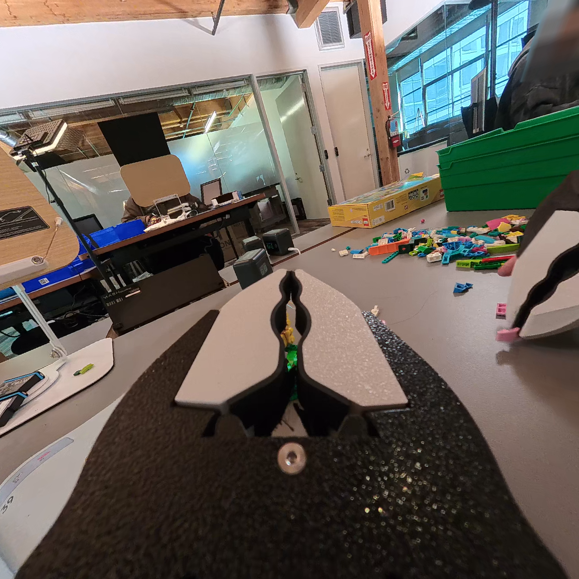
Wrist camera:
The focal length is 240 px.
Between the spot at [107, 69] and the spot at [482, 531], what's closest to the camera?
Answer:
the spot at [482, 531]
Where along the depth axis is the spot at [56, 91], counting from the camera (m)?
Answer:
~2.68 m
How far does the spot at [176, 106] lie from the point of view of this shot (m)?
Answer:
~3.34 m
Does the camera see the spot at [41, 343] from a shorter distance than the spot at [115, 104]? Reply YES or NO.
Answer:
YES
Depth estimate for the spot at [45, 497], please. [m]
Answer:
~0.18 m
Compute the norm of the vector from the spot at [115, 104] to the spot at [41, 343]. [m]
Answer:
~3.01 m
